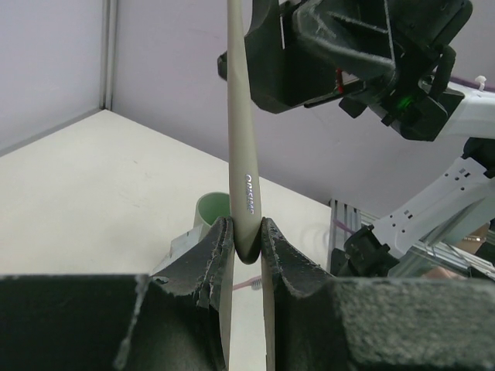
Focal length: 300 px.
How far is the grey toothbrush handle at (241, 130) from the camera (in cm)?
14.4
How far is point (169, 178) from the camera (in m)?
0.712
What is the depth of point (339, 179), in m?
0.842
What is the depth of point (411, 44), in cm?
26.6
